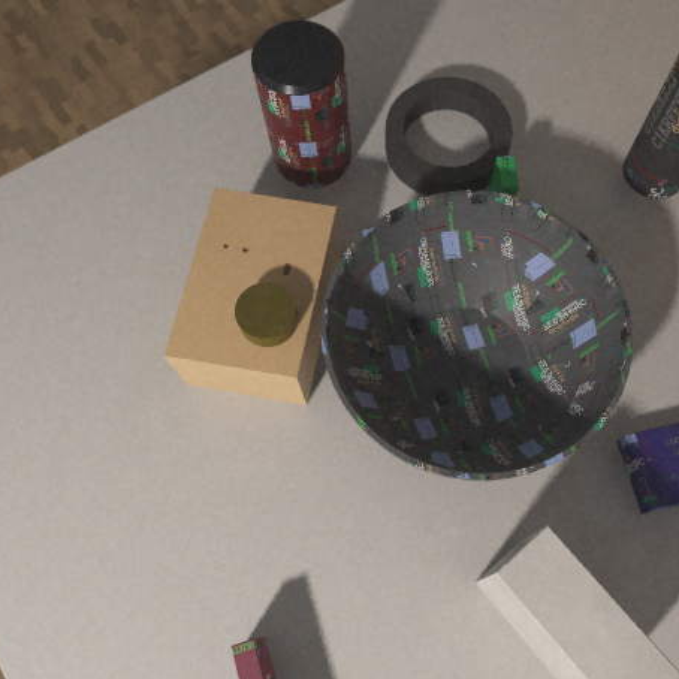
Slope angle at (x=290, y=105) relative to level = 90 deg
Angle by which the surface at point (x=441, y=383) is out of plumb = 90 deg
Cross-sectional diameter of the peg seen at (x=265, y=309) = 41 millimeters
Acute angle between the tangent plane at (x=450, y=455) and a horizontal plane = 53 deg
